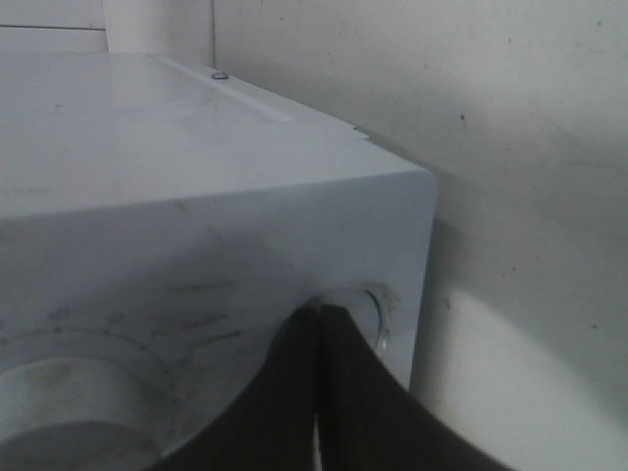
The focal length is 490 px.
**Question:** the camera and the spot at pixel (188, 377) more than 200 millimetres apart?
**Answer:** no

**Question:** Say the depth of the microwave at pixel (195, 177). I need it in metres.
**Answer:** 0.107 metres

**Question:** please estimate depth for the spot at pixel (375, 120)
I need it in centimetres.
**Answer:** 17.8 centimetres

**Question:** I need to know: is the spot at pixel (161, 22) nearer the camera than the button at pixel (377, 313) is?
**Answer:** no

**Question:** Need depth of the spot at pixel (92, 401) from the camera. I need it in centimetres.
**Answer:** 8.7 centimetres

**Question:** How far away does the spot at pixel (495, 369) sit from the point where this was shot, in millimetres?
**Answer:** 140 millimetres

